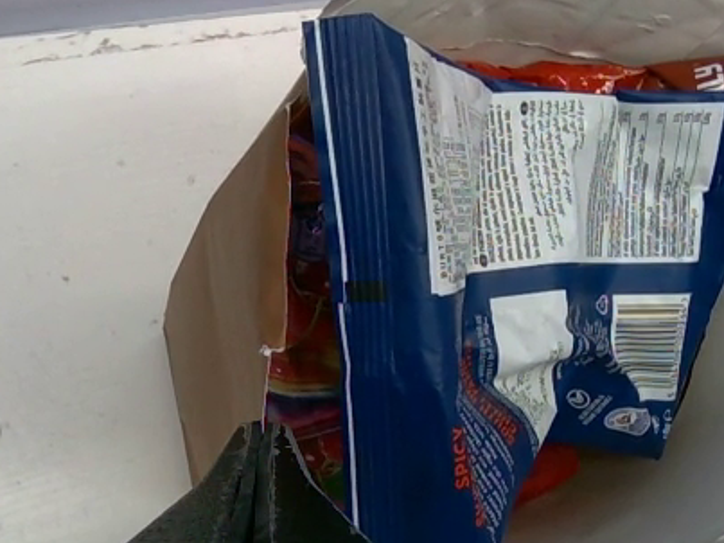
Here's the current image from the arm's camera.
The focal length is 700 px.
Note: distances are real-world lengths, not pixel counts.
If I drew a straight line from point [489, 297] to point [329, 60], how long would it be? About 4 inches.
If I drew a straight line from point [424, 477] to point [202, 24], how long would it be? About 16 inches.
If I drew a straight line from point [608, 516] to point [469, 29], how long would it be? About 7 inches.
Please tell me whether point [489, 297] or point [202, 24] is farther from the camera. Point [202, 24].
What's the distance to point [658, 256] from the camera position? About 10 inches.
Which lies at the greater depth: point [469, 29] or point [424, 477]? Point [469, 29].
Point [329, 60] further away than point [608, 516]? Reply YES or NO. NO.
